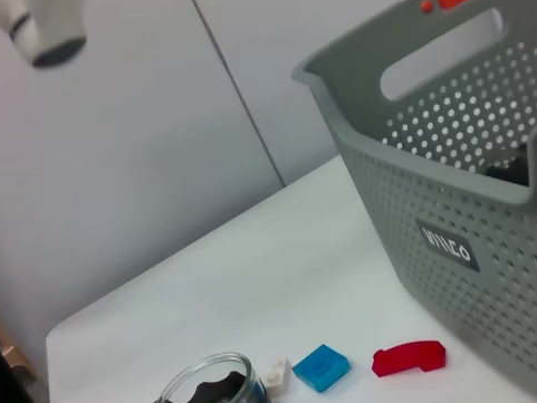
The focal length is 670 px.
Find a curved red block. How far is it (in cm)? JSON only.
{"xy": [409, 358], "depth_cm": 46.4}
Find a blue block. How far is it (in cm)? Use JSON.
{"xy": [322, 367], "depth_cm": 49.8}
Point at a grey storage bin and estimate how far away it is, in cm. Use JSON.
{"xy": [526, 212], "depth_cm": 28.4}
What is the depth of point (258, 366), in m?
0.558
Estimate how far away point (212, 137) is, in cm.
85.3
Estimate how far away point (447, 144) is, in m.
0.559
